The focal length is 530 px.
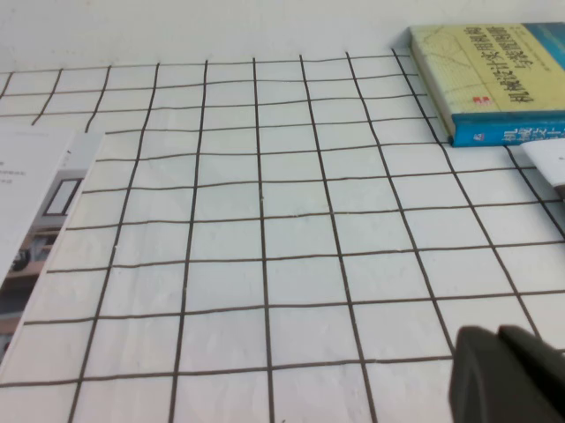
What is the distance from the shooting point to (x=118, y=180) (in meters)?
0.407

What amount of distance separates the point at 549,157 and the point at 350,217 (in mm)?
162

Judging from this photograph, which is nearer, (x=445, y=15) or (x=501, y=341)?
(x=501, y=341)

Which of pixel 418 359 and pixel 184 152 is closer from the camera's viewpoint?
pixel 418 359

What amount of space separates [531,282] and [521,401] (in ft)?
0.879

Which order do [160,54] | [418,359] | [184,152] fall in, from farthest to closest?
[160,54] > [184,152] > [418,359]

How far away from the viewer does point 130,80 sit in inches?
20.56

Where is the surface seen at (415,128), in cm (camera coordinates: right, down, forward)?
(11.4, -8.0, 45.4)

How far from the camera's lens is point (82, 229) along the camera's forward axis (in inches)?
14.40

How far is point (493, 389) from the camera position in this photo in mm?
90

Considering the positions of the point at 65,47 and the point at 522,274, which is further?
the point at 65,47

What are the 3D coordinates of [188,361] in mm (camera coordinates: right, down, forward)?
(-49, 74, 287)

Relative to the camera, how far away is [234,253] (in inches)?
13.67

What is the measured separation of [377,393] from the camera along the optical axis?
0.273 m

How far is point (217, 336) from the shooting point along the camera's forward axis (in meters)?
0.300

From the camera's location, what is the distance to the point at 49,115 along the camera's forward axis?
0.477 metres

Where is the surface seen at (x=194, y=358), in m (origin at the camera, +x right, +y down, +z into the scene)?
(-0.046, 0.073, 0.289)

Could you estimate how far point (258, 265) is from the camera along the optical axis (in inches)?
13.35

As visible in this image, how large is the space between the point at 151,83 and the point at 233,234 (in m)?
0.233

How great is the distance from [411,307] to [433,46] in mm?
305

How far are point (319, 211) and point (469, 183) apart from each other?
116 mm

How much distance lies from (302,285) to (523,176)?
0.200 meters

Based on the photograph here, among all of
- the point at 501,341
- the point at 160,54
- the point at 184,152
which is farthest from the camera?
the point at 160,54
